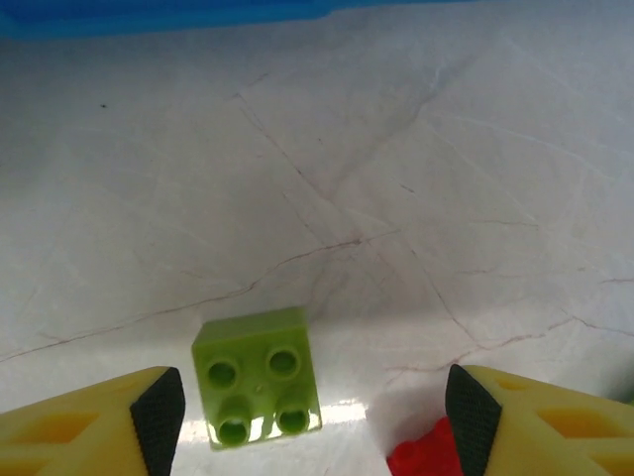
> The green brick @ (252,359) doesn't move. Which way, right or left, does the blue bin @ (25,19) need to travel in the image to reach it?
Right
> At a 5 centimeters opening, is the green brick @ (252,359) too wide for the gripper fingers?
Nope
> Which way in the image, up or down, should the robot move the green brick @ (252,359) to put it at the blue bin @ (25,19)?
Up
